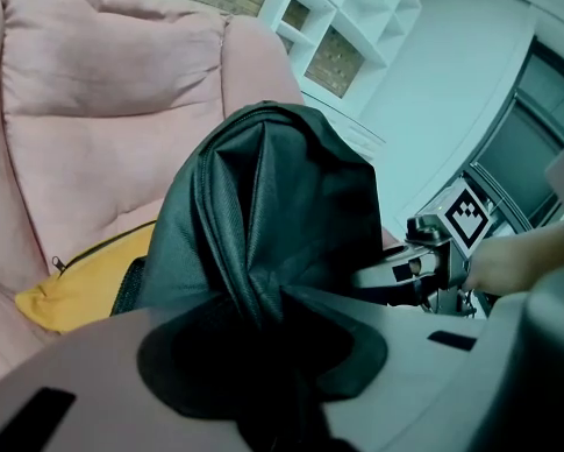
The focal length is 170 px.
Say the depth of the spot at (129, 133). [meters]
0.171
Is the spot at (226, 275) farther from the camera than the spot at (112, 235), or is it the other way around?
spot at (112, 235)
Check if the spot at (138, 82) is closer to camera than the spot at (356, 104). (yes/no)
yes
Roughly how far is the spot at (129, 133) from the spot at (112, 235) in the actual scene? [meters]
0.150
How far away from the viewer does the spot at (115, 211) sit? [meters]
0.184
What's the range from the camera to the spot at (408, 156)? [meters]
1.240
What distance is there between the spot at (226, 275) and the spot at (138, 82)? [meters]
0.271
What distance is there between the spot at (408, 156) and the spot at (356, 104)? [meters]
0.622
